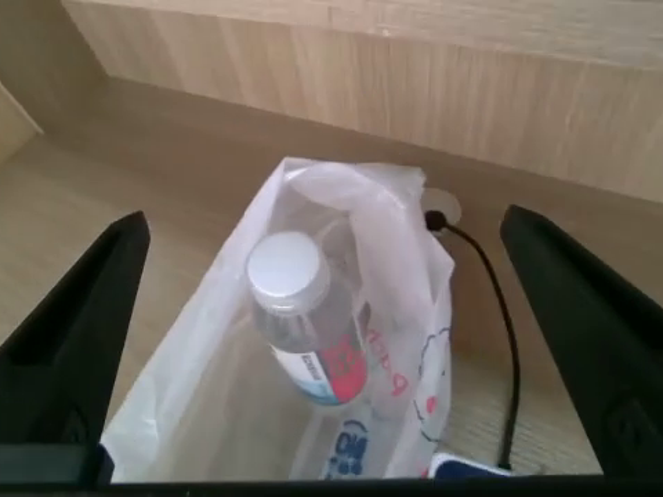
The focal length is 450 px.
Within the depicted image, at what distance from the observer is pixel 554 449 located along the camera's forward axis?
33.7 centimetres

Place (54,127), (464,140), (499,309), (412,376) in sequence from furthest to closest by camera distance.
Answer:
(54,127)
(464,140)
(499,309)
(412,376)

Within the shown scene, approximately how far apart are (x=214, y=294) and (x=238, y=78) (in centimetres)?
40.7

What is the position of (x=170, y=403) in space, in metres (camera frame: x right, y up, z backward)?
(-0.094, -0.091, -0.256)

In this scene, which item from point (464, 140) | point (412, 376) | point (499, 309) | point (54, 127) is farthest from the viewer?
point (54, 127)

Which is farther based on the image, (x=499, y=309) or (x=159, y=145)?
(x=159, y=145)

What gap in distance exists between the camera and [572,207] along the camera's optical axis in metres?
0.478

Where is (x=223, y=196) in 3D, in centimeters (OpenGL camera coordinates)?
(-13.1, 6.2, -53.2)

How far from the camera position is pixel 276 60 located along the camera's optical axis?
0.547 metres

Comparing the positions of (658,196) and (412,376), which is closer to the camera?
(412,376)

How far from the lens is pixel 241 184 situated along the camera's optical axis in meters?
0.541

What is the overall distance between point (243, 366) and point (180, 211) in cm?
23.9

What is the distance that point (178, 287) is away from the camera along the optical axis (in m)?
0.461

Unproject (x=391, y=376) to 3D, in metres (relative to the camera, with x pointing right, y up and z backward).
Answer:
(0.043, -0.093, -0.333)

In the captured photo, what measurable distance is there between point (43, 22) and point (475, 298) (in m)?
0.683

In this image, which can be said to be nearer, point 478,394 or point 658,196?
point 478,394

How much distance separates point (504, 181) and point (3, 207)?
63.3 cm

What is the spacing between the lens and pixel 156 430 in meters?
0.248

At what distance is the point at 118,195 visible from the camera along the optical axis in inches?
21.81

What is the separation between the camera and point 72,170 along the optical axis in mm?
595

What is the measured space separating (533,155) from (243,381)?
1.231ft

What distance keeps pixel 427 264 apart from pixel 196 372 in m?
0.173

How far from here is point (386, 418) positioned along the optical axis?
0.325m
